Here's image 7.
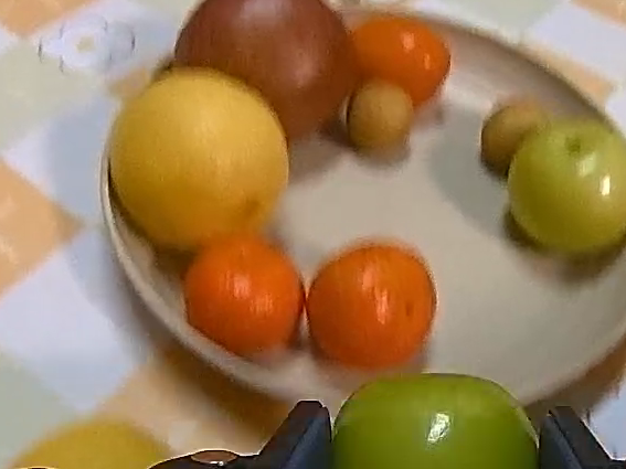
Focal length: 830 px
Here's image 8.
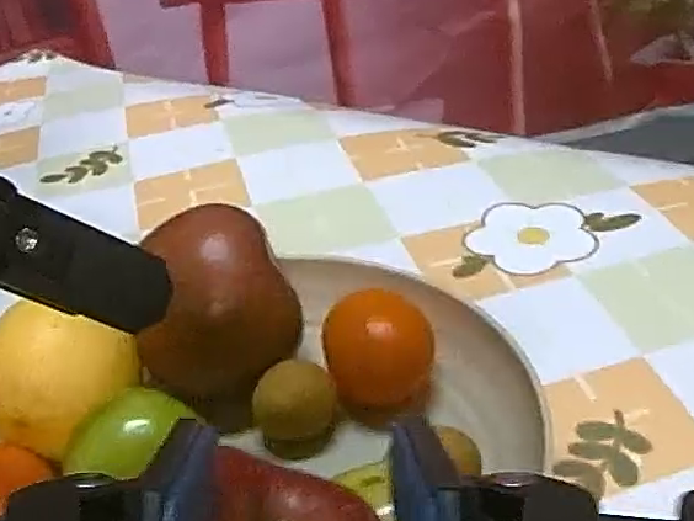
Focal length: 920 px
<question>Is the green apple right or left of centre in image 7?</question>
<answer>Right</answer>
